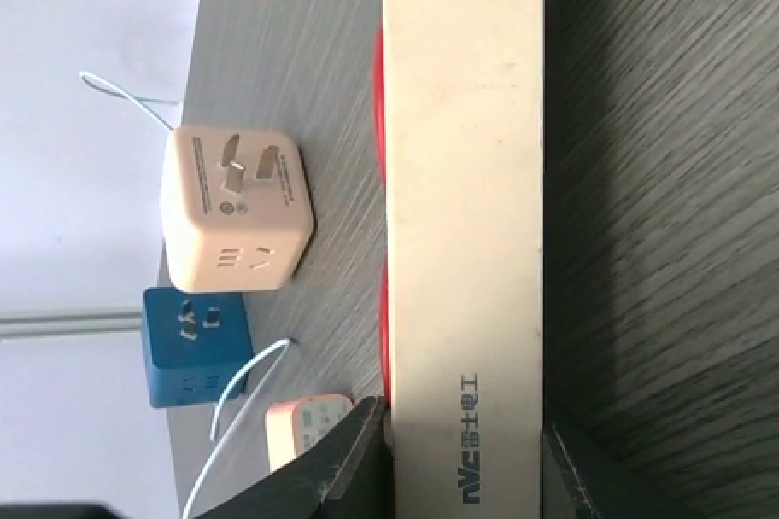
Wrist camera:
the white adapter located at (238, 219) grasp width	2.5 inches
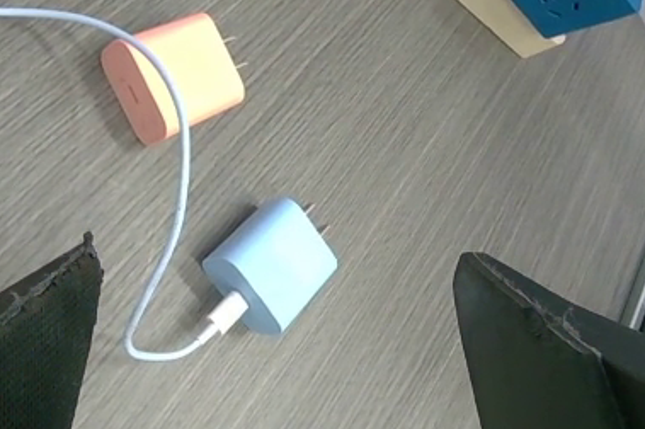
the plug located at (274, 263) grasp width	2.3 inches
